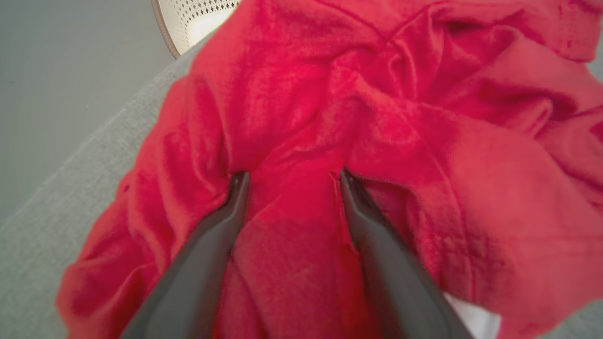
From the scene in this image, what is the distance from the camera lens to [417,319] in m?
0.052

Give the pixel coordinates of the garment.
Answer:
(424, 189)
